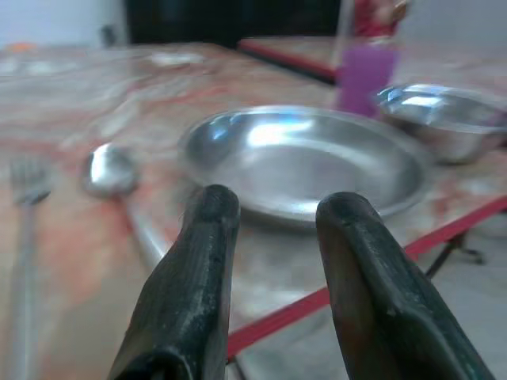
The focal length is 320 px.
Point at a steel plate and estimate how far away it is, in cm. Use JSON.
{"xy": [305, 162], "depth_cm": 29.9}
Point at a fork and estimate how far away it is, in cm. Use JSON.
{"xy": [26, 230], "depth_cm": 20.8}
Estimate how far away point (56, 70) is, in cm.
58.0
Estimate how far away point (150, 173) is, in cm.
27.7
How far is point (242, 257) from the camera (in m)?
0.197
